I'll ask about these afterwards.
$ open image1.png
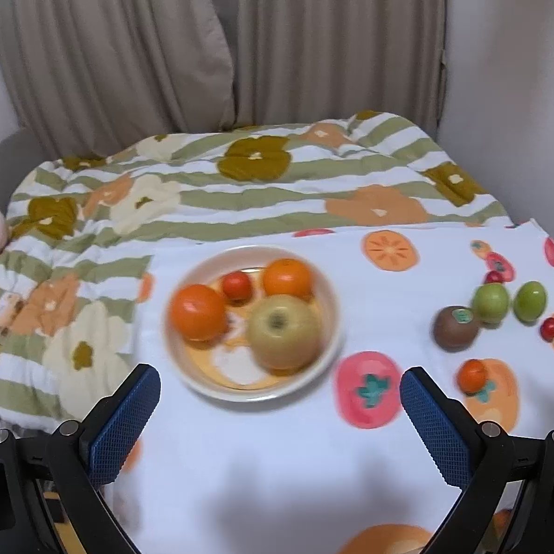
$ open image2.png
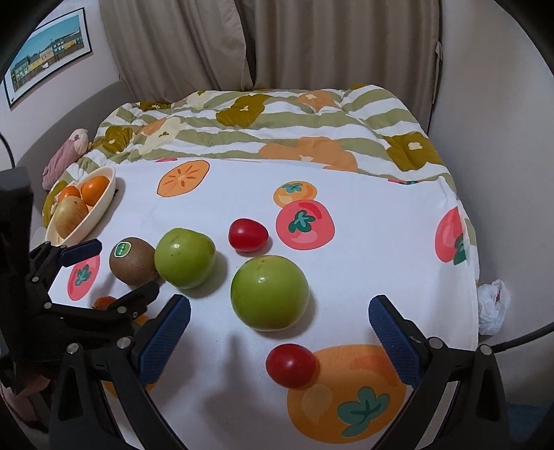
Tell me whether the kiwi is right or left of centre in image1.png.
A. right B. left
A. right
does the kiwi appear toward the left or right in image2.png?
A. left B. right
A. left
